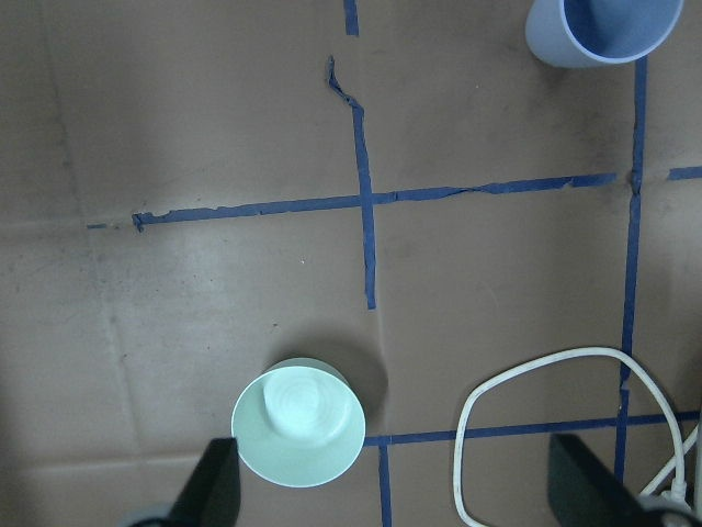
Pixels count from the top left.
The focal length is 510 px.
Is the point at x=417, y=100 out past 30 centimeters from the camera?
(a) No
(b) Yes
(b) Yes
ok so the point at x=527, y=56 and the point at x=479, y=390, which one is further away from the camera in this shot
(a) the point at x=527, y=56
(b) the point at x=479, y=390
(b) the point at x=479, y=390
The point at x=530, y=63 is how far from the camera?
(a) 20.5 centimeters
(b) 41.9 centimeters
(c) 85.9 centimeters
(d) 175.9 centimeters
(b) 41.9 centimeters
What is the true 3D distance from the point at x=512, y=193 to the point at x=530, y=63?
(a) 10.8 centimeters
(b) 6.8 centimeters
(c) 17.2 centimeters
(a) 10.8 centimeters
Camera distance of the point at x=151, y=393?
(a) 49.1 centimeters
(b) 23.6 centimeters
(a) 49.1 centimeters
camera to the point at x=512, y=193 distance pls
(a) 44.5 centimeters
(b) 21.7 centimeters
(a) 44.5 centimeters
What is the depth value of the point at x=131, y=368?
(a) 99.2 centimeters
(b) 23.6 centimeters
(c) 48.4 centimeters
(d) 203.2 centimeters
(c) 48.4 centimeters
